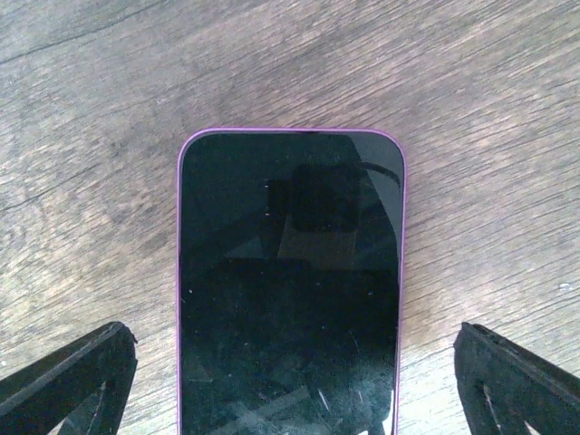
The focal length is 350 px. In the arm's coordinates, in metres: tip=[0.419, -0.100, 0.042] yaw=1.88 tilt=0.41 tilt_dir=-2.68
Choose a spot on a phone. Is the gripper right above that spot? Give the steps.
Phone: at (290, 290)
Going straight down, the gripper lands at: (297, 323)
Gap right in the picture ≈ -0.002 m
Gap up in the picture ≈ 0.010 m
Picture right, in the arm's axes = (cos(yaw), sin(yaw)) = (cos(1.88), sin(1.88)) = (-0.304, 0.953)
Picture up, in the arm's axes = (-sin(yaw), cos(yaw)) = (-0.953, -0.304)
Move = gap right · picture right + gap up · picture up = -0.002 · (-0.304, 0.953) + 0.010 · (-0.953, -0.304) = (-0.009, -0.005) m
Target = tip + move = (0.419, -0.100) + (-0.009, -0.005) = (0.410, -0.105) m
Length of the move = √((-0.009)² + (-0.005)²) = 0.010 m
Lined up (within 0.02 m)? 0.010 < 0.02, so yes
